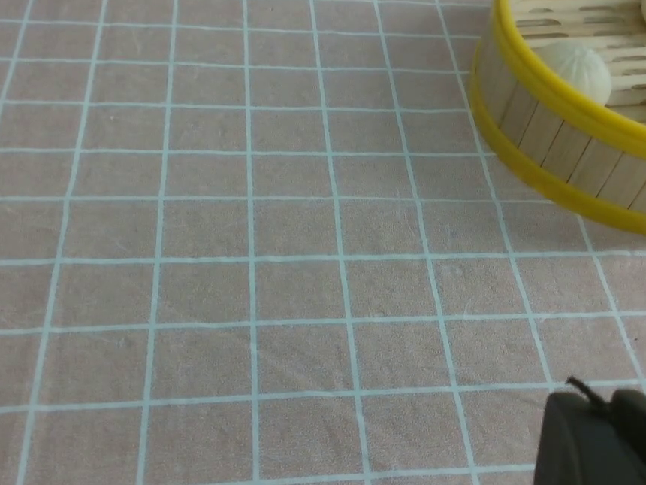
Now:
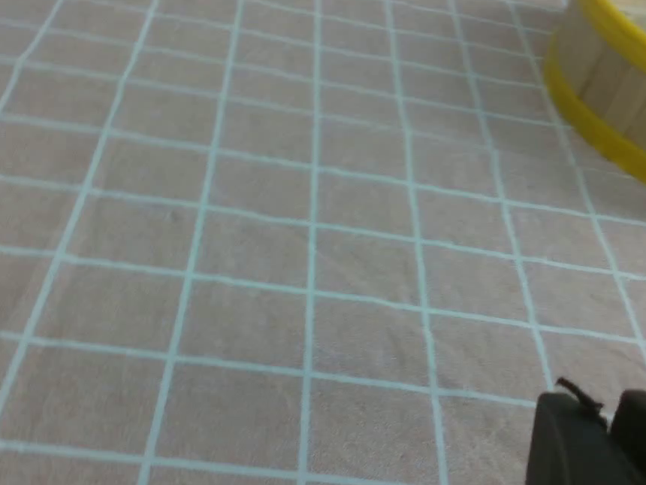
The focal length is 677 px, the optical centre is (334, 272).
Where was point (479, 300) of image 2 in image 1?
[406, 373]
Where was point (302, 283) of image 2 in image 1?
[247, 390]
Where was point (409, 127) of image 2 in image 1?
[337, 190]
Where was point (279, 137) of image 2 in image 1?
[216, 230]
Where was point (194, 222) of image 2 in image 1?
[146, 344]
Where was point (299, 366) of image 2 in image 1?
[249, 477]
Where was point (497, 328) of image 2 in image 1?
[422, 401]
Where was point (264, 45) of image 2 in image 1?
[193, 121]
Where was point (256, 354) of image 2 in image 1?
[211, 471]
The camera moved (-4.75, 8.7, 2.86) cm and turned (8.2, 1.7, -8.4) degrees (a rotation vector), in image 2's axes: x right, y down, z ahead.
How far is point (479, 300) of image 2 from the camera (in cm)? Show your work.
Match in image 1: (406, 373)
Lens distortion: small
With the camera's turn undone = (406, 373) rotated by (-8.2, -1.7, 8.4) degrees = (365, 483)
Disparity in y = 483 - 300 = 183 px
Pixels from centre = 483 - 272 = 211 px
Depth = (focal length · move down - pixels from centre · move ahead) / disparity = (677 · 8.7 - 211 · 2.86) / 183 = (5889.9 - 603.46) / 183 = 5286.44 / 183 = 28.9 cm
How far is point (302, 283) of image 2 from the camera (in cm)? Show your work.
Match in image 1: (247, 390)
Lens distortion: small
With the camera's turn undone = (247, 390) rotated by (-8.2, -1.7, 8.4) degrees = (199, 477)
Disparity in y = 477 - 283 = 194 px
Pixels from centre = 477 - 272 = 205 px
Depth = (focal length · move down - pixels from centre · move ahead) / disparity = (677 · 8.7 - 205 · 2.86) / 194 = (5889.9 - 586.3) / 194 = 5303.6 / 194 = 27.3 cm
